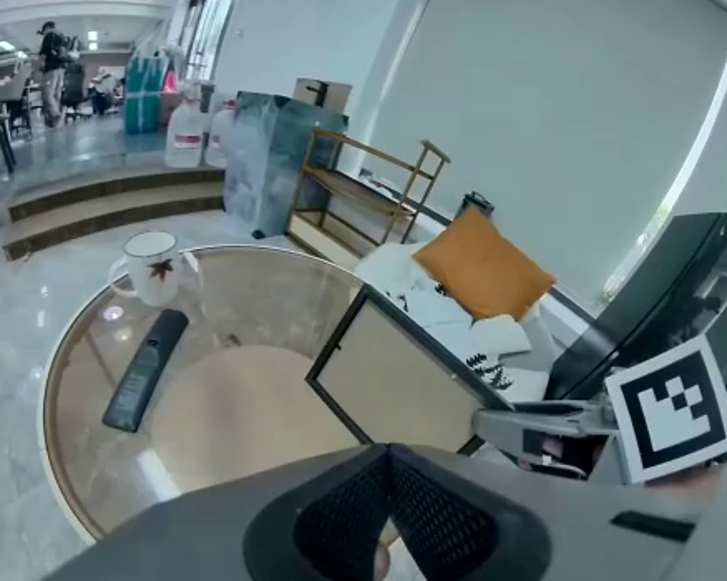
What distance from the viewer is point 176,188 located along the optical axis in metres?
1.569

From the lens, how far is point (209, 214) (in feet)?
5.163

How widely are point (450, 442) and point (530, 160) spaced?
1491 mm

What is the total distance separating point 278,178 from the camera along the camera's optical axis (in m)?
1.366

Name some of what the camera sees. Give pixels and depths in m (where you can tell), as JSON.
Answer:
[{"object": "white mug", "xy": [153, 264], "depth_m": 0.291}, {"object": "remote control", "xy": [146, 371]}, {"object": "table", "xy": [214, 397], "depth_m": 0.494}]

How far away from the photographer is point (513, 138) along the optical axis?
45.10 inches

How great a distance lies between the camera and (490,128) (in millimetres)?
1204

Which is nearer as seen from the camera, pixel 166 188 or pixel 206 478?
pixel 206 478

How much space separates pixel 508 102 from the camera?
1.097 metres

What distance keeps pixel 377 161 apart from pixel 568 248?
1.405 metres

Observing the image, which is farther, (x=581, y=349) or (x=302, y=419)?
(x=581, y=349)

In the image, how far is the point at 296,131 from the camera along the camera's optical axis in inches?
49.78

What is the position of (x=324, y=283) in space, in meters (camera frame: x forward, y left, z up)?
(0.596, 0.093, 0.018)

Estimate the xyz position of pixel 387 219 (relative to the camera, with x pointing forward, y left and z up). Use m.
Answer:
(1.544, -0.145, 0.441)

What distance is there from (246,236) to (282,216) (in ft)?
0.832

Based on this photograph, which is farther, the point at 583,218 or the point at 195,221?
the point at 195,221

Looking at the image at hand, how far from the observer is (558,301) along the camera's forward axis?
123.2 cm

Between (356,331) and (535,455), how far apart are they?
204 millimetres
